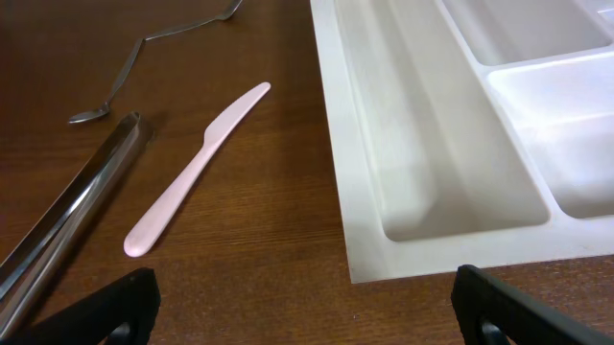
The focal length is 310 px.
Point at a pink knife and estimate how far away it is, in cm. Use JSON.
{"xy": [148, 229], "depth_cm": 21.8}
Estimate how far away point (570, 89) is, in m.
0.193
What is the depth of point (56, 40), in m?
0.387
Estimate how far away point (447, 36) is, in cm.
21.6
